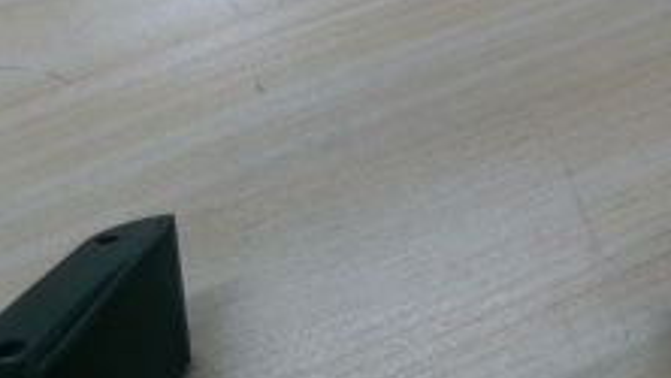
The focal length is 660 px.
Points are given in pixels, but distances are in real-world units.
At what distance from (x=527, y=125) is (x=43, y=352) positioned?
0.294ft

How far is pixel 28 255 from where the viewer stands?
114mm

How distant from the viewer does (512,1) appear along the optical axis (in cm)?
13.7

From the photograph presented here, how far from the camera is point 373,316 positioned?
104mm

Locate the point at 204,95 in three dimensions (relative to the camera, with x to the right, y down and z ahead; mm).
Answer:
(-25, -18, 129)

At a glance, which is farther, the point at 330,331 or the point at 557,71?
the point at 557,71

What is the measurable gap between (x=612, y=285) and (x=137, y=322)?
7.3 centimetres

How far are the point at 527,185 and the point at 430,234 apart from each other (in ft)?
0.07

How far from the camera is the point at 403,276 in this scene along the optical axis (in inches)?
4.22

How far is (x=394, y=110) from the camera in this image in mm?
125

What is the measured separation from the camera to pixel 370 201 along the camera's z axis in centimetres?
11.5

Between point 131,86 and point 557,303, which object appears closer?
point 557,303

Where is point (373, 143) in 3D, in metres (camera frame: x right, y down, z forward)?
(0.007, -0.008, 0.121)

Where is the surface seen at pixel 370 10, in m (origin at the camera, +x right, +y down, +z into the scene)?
(0.008, -0.037, 0.138)

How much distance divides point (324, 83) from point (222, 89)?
0.02 meters

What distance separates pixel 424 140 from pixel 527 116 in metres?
0.02

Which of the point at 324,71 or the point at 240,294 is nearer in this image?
the point at 240,294

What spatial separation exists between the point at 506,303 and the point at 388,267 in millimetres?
20

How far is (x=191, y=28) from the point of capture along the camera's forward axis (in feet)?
0.45

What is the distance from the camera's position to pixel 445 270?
0.352 feet

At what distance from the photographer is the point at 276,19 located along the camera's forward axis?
0.453 feet
